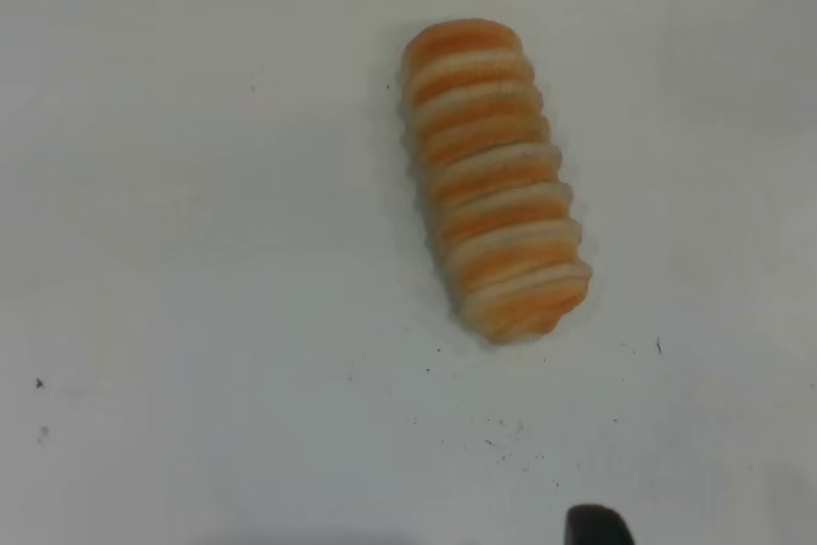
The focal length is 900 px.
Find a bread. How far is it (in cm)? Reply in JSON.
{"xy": [507, 237], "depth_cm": 38.1}
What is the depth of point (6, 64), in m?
0.412
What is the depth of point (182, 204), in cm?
40.9
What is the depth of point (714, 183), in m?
0.442
